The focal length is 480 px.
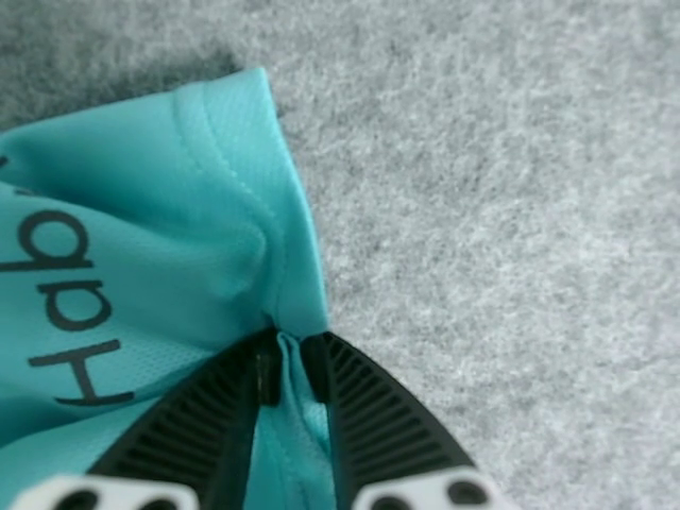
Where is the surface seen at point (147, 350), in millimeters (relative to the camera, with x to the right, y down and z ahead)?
(-49, 27, 129)

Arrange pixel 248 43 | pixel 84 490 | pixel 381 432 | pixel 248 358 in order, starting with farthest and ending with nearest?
pixel 248 43 > pixel 248 358 > pixel 381 432 > pixel 84 490

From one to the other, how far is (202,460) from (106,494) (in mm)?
18

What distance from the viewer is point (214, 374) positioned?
0.351 feet

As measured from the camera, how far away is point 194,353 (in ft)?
0.432

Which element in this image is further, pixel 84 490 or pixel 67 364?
pixel 67 364

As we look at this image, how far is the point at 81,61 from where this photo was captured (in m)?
0.137

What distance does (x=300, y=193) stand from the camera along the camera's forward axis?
0.406 feet

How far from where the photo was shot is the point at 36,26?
0.441 feet

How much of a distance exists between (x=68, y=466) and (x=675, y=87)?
21.1 cm

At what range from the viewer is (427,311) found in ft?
0.533

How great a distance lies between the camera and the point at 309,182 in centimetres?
15.1

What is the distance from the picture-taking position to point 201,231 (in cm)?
12.5

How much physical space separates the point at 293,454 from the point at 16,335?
0.078m

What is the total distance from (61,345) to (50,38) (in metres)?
0.085

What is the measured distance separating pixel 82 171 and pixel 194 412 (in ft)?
0.215

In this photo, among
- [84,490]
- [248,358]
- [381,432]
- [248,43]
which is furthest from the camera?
[248,43]

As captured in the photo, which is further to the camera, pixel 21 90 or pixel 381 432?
pixel 21 90

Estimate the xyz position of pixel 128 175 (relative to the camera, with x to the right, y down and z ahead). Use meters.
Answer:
(-0.050, -0.018, 0.119)

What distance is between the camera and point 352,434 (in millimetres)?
92

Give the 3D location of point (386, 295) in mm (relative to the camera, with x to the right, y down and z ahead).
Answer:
(18, 15, 160)

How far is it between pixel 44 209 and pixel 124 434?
61 mm

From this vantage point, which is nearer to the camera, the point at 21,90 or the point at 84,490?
the point at 84,490
